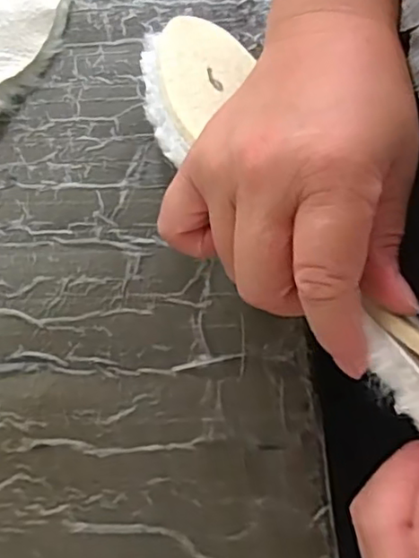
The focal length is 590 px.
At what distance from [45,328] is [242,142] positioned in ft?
0.56

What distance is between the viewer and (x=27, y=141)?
0.35m

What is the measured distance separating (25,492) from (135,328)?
0.10 meters

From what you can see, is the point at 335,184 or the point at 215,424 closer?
the point at 335,184

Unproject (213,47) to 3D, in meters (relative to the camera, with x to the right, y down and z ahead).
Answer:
(0.003, -0.138, 0.335)

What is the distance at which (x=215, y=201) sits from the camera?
230mm

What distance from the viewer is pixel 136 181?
1.139 ft

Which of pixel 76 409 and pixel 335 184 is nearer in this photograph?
pixel 335 184

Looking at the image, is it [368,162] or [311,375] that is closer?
[368,162]

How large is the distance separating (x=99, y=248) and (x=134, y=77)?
11.3 cm

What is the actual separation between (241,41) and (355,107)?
18.7 cm

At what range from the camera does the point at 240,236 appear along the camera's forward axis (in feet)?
0.72

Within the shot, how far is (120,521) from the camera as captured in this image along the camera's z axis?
12.55 inches

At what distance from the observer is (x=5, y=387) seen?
12.74 inches

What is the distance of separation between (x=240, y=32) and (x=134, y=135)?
9.9cm

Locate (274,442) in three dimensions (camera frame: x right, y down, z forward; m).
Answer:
(0.029, 0.077, 0.330)

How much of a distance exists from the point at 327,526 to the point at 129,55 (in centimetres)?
28.0

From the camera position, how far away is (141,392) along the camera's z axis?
1.078 feet

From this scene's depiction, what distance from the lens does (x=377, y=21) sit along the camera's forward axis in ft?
0.76

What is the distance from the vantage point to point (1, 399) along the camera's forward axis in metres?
0.32

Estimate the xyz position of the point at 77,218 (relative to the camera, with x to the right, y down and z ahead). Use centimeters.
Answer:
(-7.9, -3.6, 34.1)
